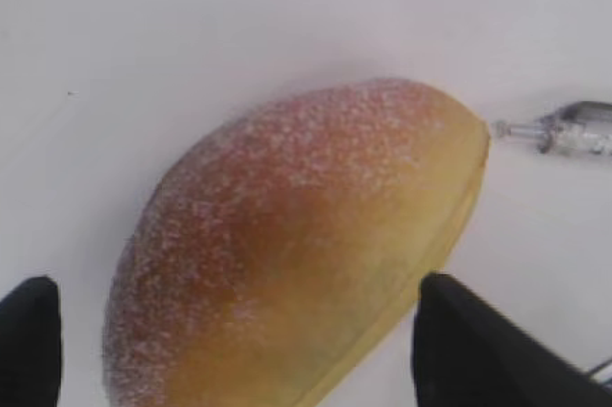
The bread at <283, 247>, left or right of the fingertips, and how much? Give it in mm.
My estimate is 10 millimetres to the right.
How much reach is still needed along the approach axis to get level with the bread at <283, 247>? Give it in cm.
2.6 centimetres ahead.
